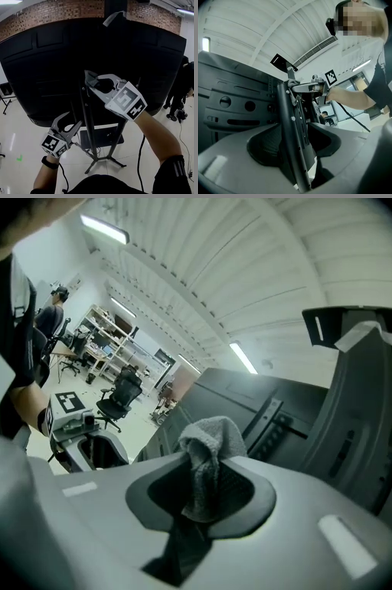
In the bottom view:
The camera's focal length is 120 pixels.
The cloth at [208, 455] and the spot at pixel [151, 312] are 461.4 cm apart.
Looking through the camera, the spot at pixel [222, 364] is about 358.8 cm away.
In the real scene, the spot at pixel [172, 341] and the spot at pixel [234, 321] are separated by 340.5 cm, point to point.
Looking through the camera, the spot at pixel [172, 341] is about 452.2 cm away.
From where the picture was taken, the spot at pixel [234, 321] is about 167.7 cm away.
